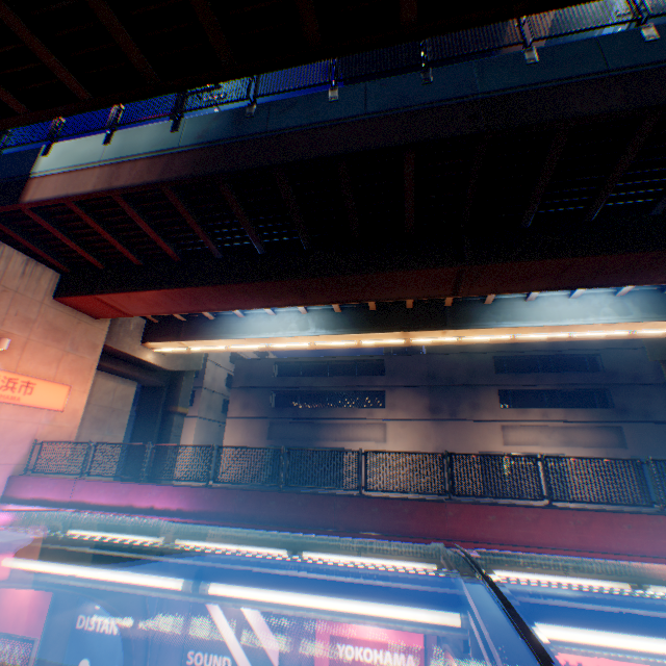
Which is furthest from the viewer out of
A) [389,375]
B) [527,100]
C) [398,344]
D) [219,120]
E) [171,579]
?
[389,375]

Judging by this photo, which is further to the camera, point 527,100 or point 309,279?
point 309,279

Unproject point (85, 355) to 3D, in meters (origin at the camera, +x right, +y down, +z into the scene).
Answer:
(-11.18, 1.01, 15.07)

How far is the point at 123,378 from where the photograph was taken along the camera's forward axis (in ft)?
67.5

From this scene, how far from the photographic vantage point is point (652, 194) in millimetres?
9586

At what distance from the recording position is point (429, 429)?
1138 inches

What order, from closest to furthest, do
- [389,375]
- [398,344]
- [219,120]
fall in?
1. [219,120]
2. [398,344]
3. [389,375]

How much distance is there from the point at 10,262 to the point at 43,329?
2.67 metres

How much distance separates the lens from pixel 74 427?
14.4 metres

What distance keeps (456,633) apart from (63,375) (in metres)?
16.8

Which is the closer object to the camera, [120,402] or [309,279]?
[309,279]

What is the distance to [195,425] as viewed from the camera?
1310 inches

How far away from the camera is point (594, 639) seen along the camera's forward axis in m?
2.29

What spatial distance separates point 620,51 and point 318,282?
9.52m

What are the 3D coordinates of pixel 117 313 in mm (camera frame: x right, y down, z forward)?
(-9711, -866, 14977)

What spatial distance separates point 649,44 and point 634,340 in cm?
2818

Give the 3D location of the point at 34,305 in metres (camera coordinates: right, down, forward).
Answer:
(-11.70, -1.08, 13.06)

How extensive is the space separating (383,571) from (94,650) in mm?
9816

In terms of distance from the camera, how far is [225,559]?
324 cm

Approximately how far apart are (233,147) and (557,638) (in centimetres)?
1130

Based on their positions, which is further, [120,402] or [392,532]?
[120,402]

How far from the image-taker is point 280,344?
59.1 feet

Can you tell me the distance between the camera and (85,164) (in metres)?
10.7
